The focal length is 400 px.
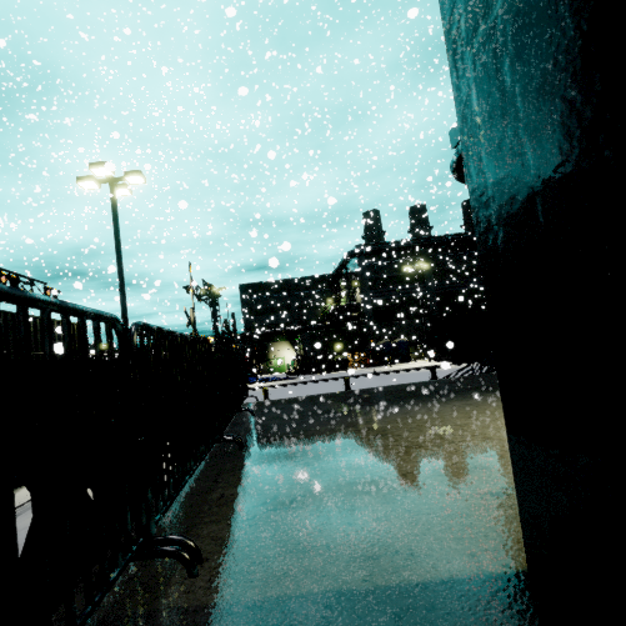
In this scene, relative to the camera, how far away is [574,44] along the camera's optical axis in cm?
87

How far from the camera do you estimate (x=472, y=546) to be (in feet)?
4.77

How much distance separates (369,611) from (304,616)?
0.62 feet

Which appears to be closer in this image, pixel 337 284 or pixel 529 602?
pixel 529 602

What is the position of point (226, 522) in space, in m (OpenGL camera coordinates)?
(-0.42, -1.01, -1.85)

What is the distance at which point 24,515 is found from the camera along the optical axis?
692 centimetres

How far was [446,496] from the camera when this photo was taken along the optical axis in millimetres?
1941

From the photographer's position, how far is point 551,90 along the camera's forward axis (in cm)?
94

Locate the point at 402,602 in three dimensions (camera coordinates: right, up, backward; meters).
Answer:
(0.26, -0.85, -1.16)

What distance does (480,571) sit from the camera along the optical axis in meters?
1.29

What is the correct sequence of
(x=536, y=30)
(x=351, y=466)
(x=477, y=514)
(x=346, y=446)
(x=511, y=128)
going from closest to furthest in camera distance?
1. (x=536, y=30)
2. (x=511, y=128)
3. (x=477, y=514)
4. (x=351, y=466)
5. (x=346, y=446)

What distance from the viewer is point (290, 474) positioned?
8.36 feet

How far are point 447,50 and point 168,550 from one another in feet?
6.41

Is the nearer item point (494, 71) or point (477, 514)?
point (494, 71)

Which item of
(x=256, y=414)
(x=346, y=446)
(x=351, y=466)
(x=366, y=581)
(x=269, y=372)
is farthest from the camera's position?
(x=269, y=372)

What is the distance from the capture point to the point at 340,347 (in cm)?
4874

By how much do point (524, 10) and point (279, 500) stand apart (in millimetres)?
2126

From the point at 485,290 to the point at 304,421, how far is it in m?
3.58

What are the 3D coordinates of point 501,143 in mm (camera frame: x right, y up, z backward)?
(496, 448, -1131)

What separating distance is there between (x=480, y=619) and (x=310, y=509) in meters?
0.99

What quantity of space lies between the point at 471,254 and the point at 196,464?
177 ft

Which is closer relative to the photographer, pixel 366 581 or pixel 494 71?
pixel 494 71

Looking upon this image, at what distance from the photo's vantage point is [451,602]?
45.1 inches
